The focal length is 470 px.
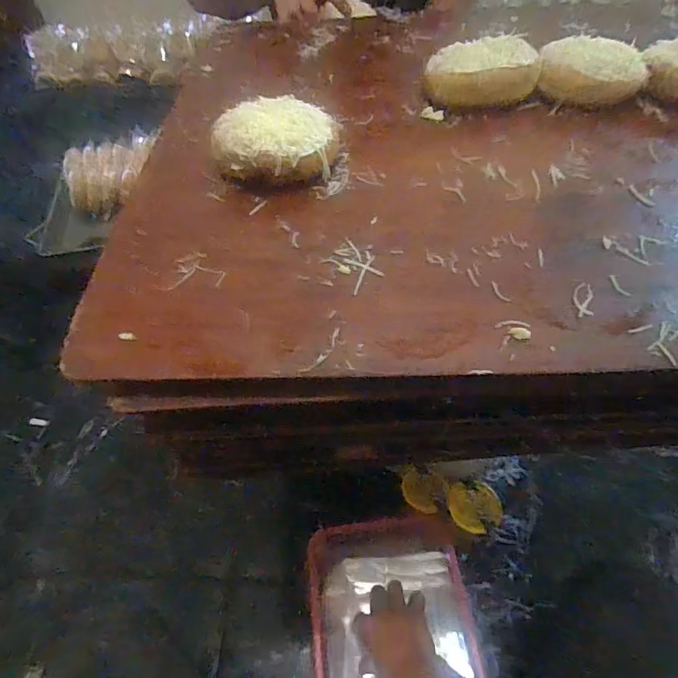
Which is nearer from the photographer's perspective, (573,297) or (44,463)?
(573,297)

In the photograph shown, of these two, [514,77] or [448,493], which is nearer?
[514,77]

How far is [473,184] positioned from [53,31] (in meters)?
1.954

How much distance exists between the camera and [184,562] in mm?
729

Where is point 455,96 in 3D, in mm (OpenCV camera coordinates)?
(106, -221, 432)

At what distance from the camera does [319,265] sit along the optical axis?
1.055 feet

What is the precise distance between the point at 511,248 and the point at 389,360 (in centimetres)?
12.8

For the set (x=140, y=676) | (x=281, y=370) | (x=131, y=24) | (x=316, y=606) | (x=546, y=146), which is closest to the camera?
(x=281, y=370)

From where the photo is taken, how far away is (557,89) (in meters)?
0.439

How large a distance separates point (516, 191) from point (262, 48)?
0.390 m

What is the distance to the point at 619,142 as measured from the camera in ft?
1.327

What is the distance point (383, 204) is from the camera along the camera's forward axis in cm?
36.1

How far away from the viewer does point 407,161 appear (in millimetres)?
397

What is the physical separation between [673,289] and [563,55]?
0.899ft

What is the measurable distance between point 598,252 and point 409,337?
0.491ft

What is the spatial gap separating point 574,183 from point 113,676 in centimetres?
84.0

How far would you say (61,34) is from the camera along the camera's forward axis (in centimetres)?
166.1

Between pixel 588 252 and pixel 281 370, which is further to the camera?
pixel 588 252

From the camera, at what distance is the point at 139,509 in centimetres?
76.0

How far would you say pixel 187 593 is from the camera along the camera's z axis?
2.337 feet

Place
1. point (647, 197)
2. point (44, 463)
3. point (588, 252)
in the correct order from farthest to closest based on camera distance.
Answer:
point (44, 463)
point (647, 197)
point (588, 252)

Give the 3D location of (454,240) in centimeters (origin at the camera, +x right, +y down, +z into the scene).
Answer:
(8.1, -6.9, 33.2)

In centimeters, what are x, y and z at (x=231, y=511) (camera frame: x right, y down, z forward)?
(-16.9, 27.1, 74.6)
